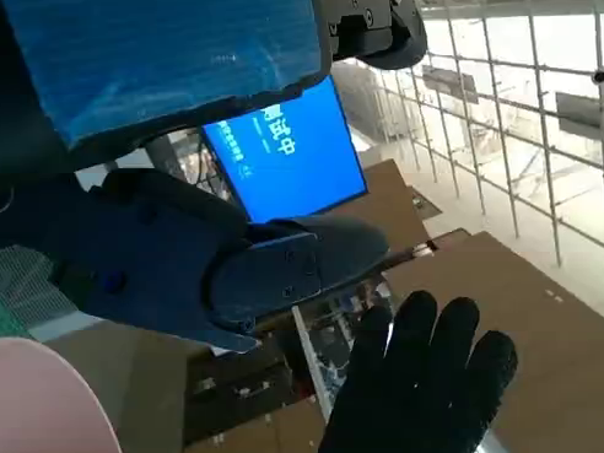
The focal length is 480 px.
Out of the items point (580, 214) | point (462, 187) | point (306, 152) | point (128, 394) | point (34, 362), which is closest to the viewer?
point (34, 362)

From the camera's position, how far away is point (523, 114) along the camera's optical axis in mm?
3577

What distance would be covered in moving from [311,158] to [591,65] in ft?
7.994

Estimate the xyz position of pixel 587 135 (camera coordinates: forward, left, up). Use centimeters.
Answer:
(300.8, -186.8, 59.5)

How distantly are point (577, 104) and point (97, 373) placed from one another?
3.167 meters

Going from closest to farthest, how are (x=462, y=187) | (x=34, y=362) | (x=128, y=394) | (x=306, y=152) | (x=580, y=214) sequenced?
(x=34, y=362) < (x=306, y=152) < (x=128, y=394) < (x=580, y=214) < (x=462, y=187)

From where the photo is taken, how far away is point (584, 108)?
2.960 metres

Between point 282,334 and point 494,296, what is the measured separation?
1446 millimetres

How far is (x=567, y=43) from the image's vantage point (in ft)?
9.601

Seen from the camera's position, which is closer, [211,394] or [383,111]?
[211,394]

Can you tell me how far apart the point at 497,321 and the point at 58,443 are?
9.413 ft

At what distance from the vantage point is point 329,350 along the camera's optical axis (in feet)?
10.587

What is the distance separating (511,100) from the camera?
3638mm

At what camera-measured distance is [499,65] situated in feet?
11.993

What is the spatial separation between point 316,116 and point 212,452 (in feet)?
7.102

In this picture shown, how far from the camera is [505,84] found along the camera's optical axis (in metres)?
3.665

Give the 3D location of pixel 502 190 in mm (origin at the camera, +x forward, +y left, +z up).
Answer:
(4059, -1741, 309)

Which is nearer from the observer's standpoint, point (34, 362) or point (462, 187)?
point (34, 362)

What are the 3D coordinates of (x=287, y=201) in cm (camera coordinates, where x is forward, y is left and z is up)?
(135.1, 3.7, 6.9)

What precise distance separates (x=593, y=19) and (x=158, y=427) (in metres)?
3.366

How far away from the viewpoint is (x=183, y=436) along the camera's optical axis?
113.01 inches

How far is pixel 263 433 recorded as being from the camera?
8.907 ft

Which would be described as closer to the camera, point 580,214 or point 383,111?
point 580,214
